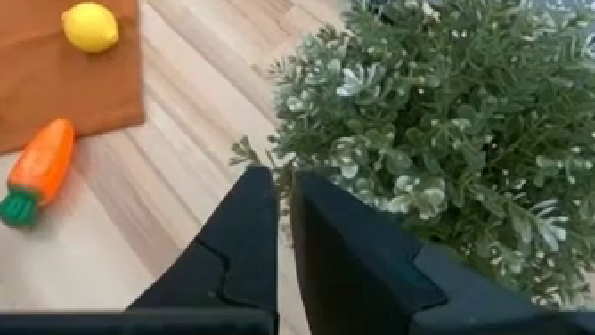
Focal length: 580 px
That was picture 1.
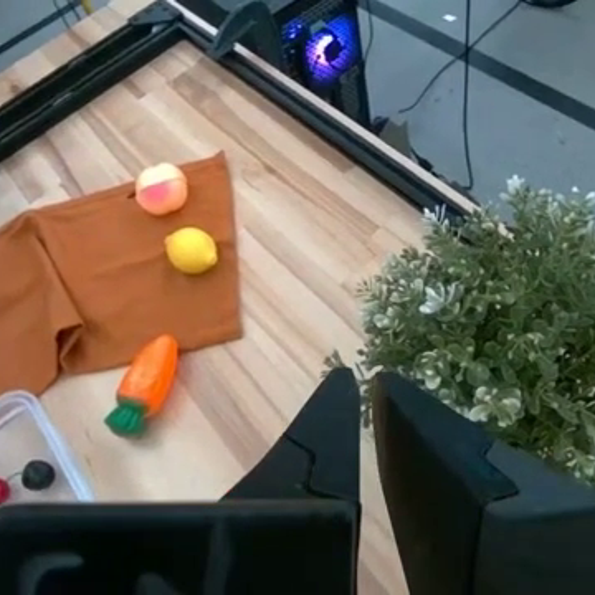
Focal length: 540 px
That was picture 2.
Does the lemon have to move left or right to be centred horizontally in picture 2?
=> right
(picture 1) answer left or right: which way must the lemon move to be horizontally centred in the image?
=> right
